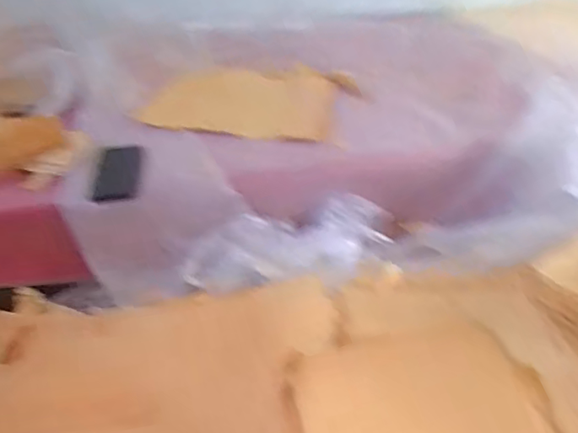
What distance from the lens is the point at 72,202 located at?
920mm

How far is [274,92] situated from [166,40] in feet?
0.900

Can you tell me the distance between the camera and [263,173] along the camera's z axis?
102.8 cm

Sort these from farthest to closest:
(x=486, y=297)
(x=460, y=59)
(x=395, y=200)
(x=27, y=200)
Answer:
(x=460, y=59) → (x=395, y=200) → (x=27, y=200) → (x=486, y=297)

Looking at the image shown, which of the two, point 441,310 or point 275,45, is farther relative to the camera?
point 275,45

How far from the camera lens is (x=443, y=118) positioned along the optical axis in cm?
123.5

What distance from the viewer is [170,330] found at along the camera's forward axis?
2.861 feet

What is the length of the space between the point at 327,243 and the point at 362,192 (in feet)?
0.656

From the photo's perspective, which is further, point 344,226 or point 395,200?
point 395,200

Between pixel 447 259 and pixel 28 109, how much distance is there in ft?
2.993

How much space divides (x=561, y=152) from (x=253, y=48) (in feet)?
2.340

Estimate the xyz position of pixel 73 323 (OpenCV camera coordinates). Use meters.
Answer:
(-0.362, 0.181, 0.949)

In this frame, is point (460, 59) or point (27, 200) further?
point (460, 59)

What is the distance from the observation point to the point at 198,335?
0.847 metres

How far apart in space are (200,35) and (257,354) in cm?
77.3

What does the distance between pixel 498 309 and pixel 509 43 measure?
2.603ft

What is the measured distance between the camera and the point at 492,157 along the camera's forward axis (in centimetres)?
104.1

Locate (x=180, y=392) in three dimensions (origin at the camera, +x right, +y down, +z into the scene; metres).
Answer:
(-0.155, 0.252, 0.803)

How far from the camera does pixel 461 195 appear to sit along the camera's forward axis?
3.549ft

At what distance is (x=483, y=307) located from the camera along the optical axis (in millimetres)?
814

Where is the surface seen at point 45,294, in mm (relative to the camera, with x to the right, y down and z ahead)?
(-446, 143, 1034)

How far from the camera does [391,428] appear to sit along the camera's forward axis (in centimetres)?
74.3

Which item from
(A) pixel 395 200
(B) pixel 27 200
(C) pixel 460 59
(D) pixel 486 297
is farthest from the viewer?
(C) pixel 460 59
